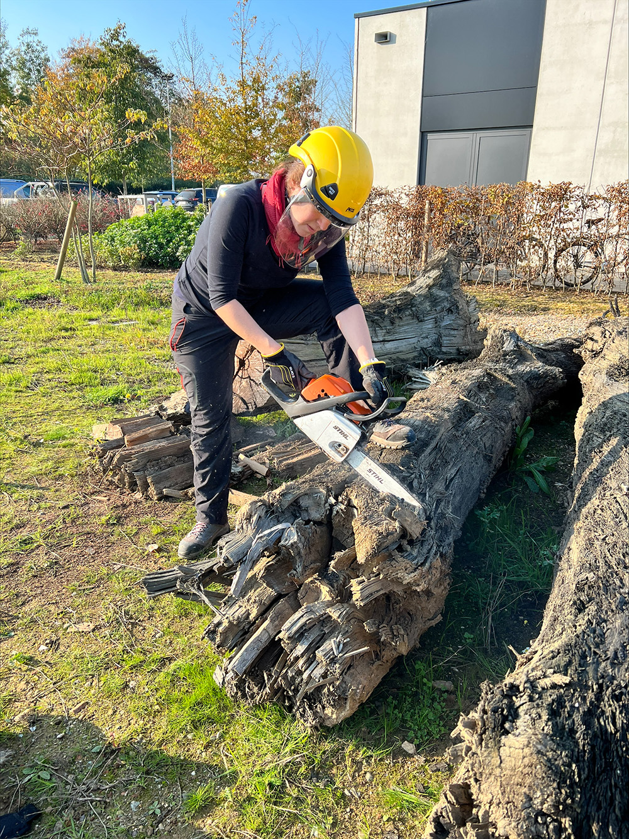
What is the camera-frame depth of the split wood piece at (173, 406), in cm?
416.4
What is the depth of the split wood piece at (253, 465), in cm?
375.0
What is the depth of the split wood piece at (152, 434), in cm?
389.3
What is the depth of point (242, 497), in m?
3.641
